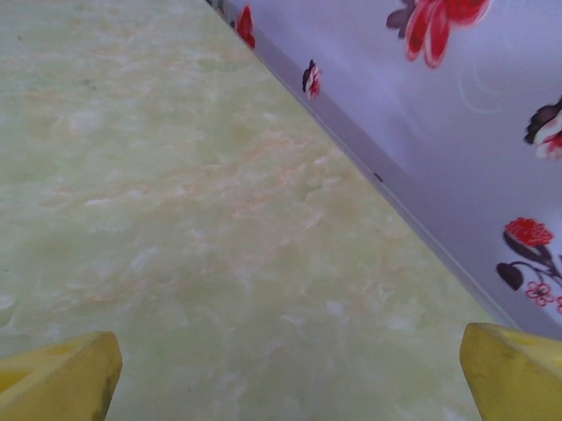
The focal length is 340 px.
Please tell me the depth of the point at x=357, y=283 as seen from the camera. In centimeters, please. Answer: 22.8 cm
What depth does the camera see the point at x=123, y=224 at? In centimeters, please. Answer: 21.8 cm
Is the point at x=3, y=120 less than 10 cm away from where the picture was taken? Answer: no
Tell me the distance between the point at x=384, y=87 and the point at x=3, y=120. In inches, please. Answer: 12.9 in
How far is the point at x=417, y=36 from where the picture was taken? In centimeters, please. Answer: 29.9 cm
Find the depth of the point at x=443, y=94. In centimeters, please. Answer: 29.3 cm
